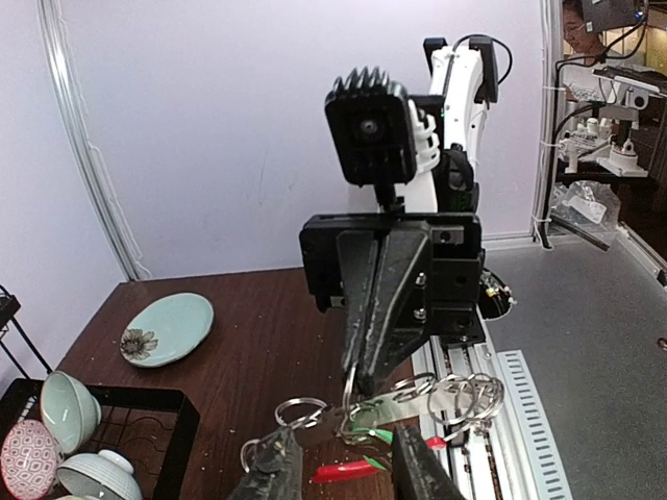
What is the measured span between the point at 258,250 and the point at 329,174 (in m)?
0.247

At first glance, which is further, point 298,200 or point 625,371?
point 298,200

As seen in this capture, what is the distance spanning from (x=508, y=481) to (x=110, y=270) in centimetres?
92.8

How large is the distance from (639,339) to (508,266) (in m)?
0.293

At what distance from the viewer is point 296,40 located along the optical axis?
548 millimetres

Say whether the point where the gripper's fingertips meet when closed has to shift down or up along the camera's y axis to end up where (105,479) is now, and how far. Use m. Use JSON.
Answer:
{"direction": "down", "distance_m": 0.174}

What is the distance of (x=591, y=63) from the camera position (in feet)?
1.315

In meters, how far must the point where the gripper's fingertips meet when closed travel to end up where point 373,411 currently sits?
0.033

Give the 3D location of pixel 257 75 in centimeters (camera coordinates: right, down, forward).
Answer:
(-16.2, -34.9, 58.7)

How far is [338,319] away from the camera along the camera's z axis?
1.925 ft

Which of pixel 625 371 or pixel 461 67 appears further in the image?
pixel 625 371

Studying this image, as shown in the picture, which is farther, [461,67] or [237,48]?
[237,48]

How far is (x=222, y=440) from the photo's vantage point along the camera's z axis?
40.4cm

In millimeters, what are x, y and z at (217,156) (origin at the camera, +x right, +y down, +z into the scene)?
(-263, -215, 677)

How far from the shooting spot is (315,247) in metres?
0.193

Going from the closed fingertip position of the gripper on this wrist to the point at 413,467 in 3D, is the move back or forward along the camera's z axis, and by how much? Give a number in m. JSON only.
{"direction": "back", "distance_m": 0.024}

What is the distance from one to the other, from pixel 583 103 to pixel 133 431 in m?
0.959

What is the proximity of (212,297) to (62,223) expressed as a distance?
1.301 ft

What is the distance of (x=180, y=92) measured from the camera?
602 mm

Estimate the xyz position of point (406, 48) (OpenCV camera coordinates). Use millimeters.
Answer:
(114, -381, 545)

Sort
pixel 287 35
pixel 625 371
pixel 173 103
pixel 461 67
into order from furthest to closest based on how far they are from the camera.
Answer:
1. pixel 173 103
2. pixel 287 35
3. pixel 625 371
4. pixel 461 67

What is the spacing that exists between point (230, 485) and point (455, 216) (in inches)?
15.38

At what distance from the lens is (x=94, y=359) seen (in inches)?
21.68

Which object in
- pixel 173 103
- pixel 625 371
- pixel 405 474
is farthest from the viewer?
pixel 173 103

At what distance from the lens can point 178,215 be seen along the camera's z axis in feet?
2.472

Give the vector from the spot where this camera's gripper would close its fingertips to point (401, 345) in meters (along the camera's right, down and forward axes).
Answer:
(0.028, -0.010, 0.074)

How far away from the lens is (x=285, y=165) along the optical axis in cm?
68.3
